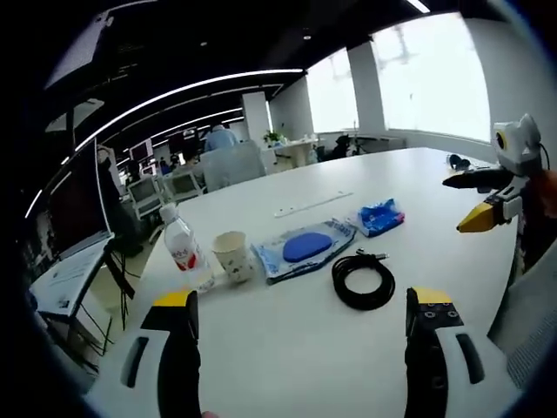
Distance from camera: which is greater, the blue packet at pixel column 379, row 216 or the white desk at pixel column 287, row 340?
Between the blue packet at pixel column 379, row 216 and the white desk at pixel column 287, row 340, the more distant from the lens is the blue packet.

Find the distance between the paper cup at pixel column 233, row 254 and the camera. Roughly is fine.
Relative to the camera, the paper cup at pixel column 233, row 254 sits at a depth of 12 inches.

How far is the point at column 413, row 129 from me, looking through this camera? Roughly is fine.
Measured from the camera, the point at column 413, row 129 is 81 inches away.

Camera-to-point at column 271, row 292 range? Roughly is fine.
The distance from the camera to the point at column 271, row 292 is 12 inches.

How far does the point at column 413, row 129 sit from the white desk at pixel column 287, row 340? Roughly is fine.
The vector from the white desk at pixel column 287, row 340 to the point at column 413, row 129 has a length of 114 inches.

